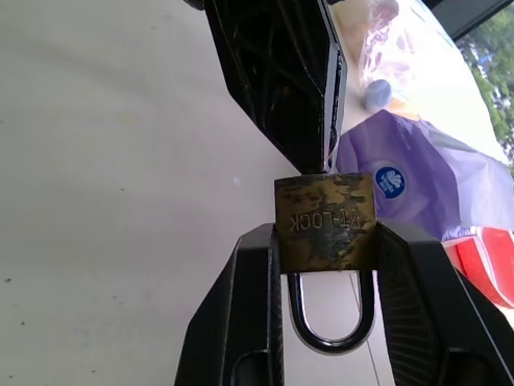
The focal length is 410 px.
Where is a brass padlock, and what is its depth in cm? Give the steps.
Position in the image: (324, 212)
Edge pixels: (276, 225), (375, 221)
Apparent size = sqrt((375 - 276)^2 + (225 - 221)^2) = 99 px
True size: about 2.3 cm
Distance = focal length * true size / apparent size = 410 * 2.3 / 99 = 9.5 cm
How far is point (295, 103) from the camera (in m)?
0.108
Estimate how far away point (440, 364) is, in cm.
6.1
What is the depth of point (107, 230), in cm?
19.1
